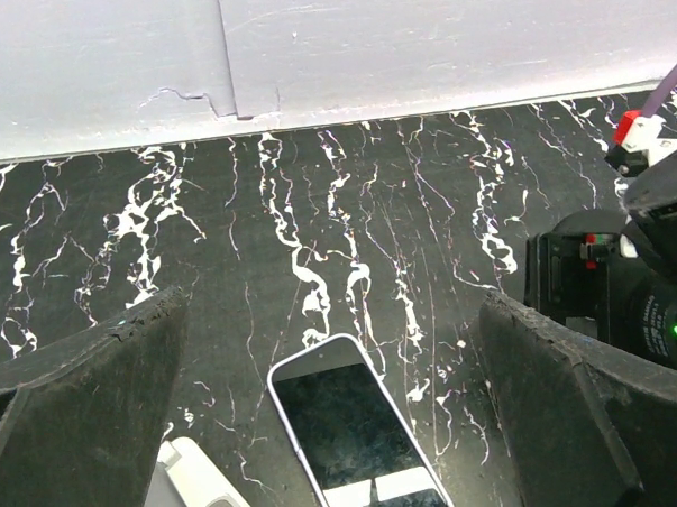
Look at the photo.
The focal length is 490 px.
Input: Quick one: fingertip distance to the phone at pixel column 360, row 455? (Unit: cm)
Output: 22.0cm.
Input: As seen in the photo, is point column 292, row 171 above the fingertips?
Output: Yes.
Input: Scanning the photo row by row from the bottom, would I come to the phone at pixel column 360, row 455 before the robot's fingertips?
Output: Yes.
